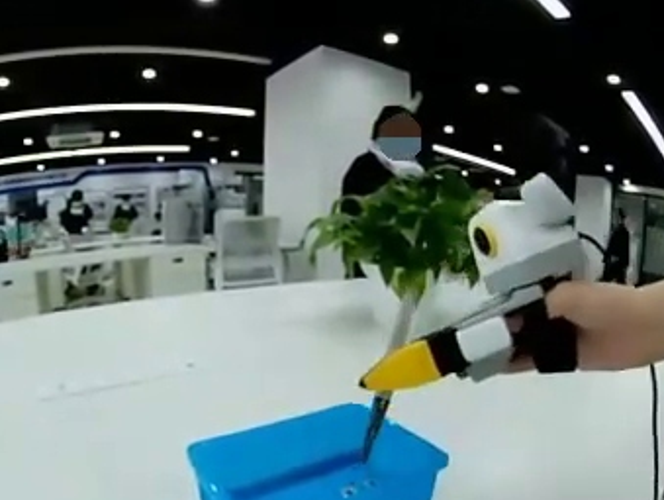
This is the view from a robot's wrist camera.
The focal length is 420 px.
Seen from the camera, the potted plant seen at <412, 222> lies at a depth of 0.74m.
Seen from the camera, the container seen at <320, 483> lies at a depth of 0.30m.
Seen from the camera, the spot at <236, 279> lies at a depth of 2.94m.
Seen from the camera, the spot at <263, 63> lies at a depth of 3.81m.
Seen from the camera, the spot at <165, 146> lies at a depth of 4.89m.
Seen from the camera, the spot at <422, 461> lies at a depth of 0.29m.
